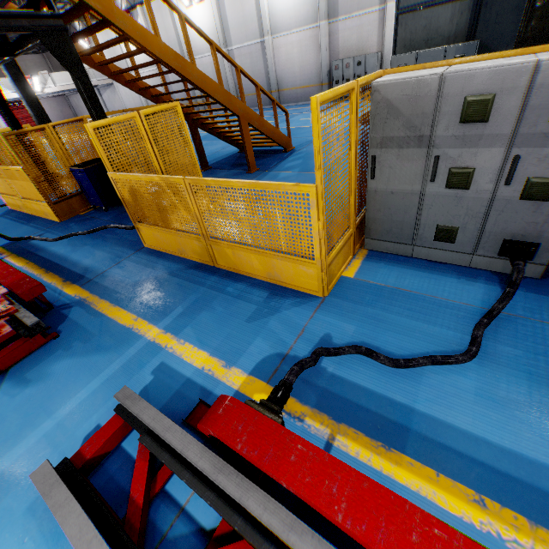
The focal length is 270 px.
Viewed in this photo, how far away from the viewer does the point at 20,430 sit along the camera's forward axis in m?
2.79

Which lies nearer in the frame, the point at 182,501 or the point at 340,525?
the point at 340,525

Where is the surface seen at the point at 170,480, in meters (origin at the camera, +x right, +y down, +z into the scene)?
(-0.84, 1.67, 2.22)

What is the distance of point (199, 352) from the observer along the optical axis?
322 cm

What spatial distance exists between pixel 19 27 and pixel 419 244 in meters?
6.18

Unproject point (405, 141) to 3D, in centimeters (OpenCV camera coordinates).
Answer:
(152, -154, 319)

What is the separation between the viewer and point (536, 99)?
96.5 inches

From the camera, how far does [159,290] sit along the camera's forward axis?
4340 millimetres

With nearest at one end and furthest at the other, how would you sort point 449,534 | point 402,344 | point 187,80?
1. point 449,534
2. point 402,344
3. point 187,80

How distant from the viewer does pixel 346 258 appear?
4055 millimetres

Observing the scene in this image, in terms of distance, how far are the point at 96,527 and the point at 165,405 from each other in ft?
3.46

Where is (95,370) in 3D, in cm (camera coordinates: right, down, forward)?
(-212, 113, 325)

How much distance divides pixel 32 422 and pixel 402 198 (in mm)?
4925

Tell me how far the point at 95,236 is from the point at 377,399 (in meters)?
6.84

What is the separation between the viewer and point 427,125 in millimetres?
2984

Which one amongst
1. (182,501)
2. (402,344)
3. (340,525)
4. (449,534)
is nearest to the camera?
(449,534)

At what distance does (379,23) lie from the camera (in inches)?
602

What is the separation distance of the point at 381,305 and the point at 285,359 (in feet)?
4.47

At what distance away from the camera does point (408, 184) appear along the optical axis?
3434 mm

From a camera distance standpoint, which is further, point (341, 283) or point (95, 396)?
point (341, 283)

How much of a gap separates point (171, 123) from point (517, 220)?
593 cm

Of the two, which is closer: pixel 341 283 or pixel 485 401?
pixel 485 401

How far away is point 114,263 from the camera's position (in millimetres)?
5270
